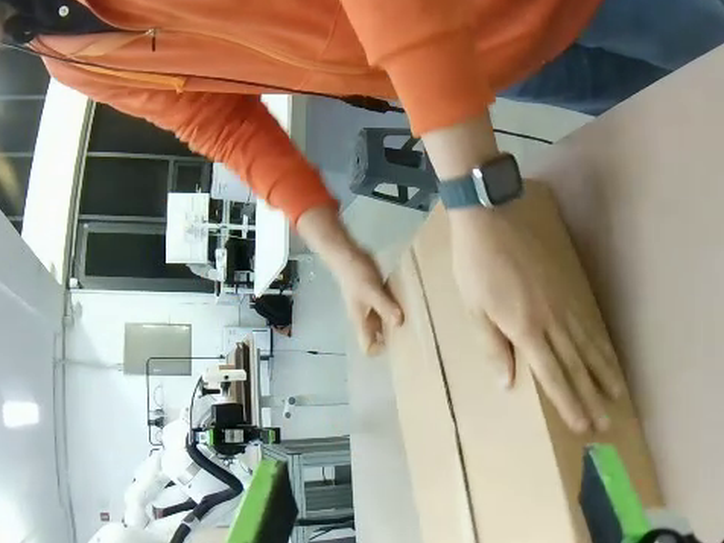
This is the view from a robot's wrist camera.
Does the spot at pixel <221, 329> fall at a range of less than 10 meters from the camera?
Answer: yes
Of the spot at pixel <467, 184> and the spot at pixel <40, 390>, which is a longer way from the camera?
Answer: spot at pixel <40, 390>
From where the camera is, is the spot at pixel <478, 432> the more distant one compared to the spot at pixel <297, 204>?
Answer: no
